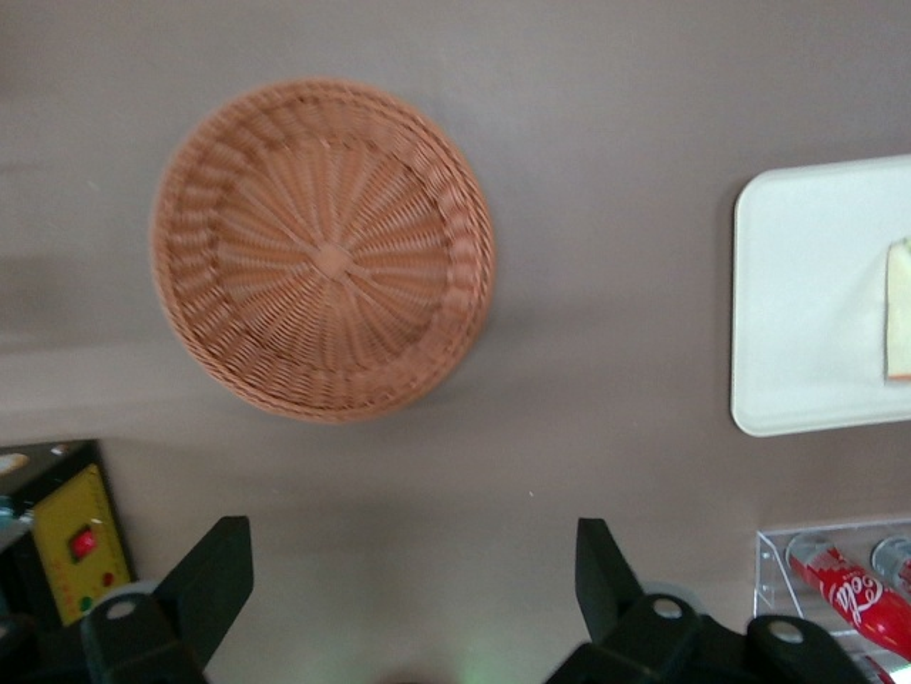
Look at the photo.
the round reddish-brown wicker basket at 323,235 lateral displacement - 11.2 centimeters to the left
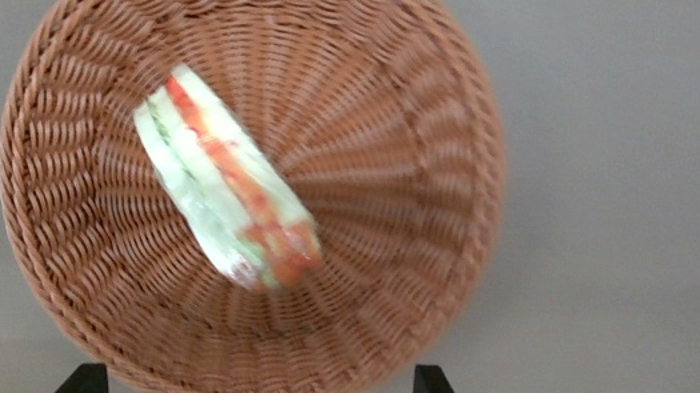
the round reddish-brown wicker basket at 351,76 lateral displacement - 4.4 centimeters to the right
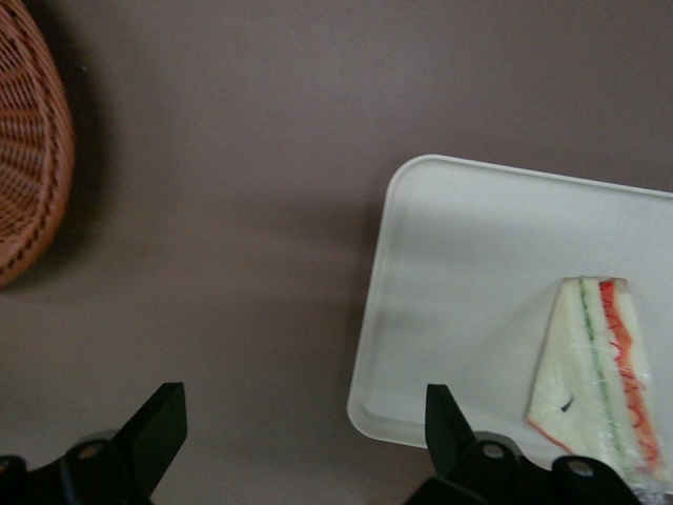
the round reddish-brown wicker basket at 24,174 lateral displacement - 25.0 centimeters to the left
